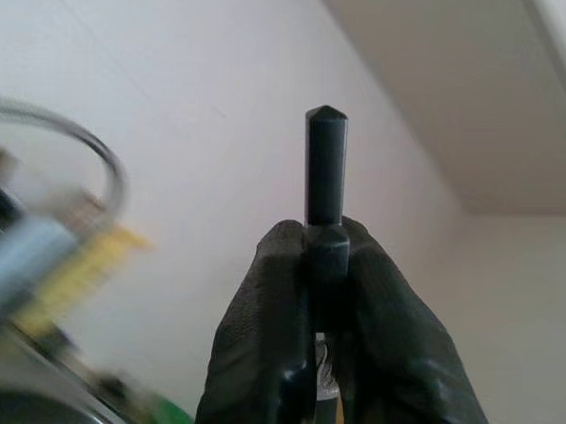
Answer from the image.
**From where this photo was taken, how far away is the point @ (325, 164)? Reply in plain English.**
The distance between the camera and the point @ (325, 164) comes out to 7.6 cm.

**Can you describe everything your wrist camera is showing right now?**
My black gripper rises from the bottom of the view, with a dark, upright piece at its tip, in front of a plain pale wall. On the left there is a blurry cluster of objects, including something yellow, something light blue-grey and a curved grey loop. A greyish surface slants across the upper right.

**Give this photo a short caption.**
Black gripper against a pale wall

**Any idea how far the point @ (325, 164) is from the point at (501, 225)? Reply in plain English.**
As the crow flies, the point @ (325, 164) to the point at (501, 225) is 89.5 cm.

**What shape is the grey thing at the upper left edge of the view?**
It is a thin, curved loop, like a bent tube or cable.

